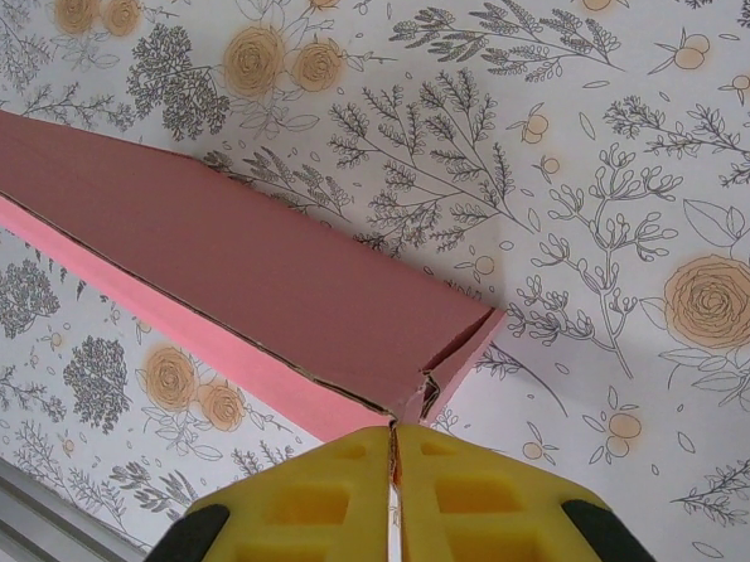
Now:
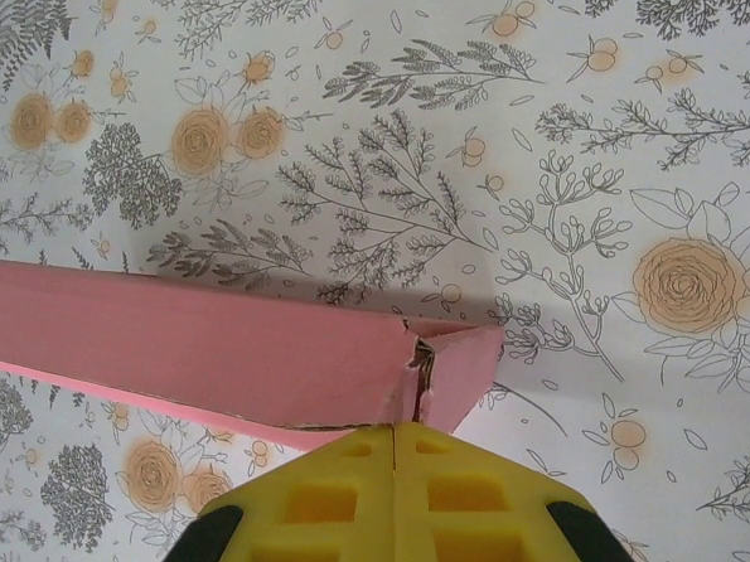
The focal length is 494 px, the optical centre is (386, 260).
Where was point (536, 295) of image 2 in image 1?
[567, 283]
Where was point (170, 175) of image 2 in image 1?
[219, 91]
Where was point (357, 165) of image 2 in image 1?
[413, 119]
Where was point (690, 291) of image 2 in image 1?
[717, 309]
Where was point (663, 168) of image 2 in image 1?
[723, 183]
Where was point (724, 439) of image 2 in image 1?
[712, 447]
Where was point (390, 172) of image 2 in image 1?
[446, 132]
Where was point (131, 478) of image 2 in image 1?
[150, 377]
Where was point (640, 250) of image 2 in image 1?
[680, 260]
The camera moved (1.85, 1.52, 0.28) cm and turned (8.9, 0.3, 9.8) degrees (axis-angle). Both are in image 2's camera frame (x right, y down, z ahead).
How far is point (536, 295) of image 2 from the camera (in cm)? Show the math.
Match in image 1: (567, 283)
Lens distortion: small
With the camera's turn undone = (567, 283) rotated by (-8.9, -0.3, -9.8) degrees = (575, 329)
Disparity in x = 575 - 536 = 39 px
Pixels from centre = 575 - 386 = 189 px
Depth = (focal length * move right - pixels from centre * move ahead) / disparity = (494 * 1.85 - 189 * 0.28) / 39 = (913.9 - 52.92) / 39 = 860.98 / 39 = 22.1 cm
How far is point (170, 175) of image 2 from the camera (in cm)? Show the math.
Match in image 1: (219, 91)
Lens distortion: small
With the camera's turn undone = (219, 91) rotated by (-8.9, -0.3, -9.8) degrees = (203, 202)
Disparity in x = 203 - 170 = 33 px
Pixels from centre = 203 - 386 = -183 px
Depth = (focal length * move right - pixels from centre * move ahead) / disparity = (494 * 1.85 - (-183) * 0.28) / 33 = (913.9 - (-51.24)) / 33 = 965.14 / 33 = 29.2 cm
